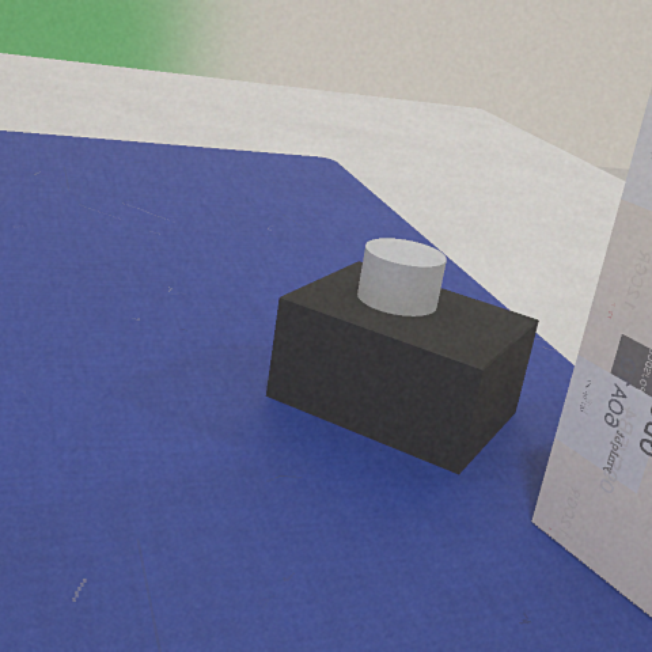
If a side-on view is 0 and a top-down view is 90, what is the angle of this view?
23 deg.

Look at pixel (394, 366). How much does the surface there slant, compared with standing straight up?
0 deg.

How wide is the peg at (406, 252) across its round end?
2.5 centimetres.

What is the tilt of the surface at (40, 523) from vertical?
90 deg.

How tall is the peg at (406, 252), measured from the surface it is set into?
1.6 centimetres.

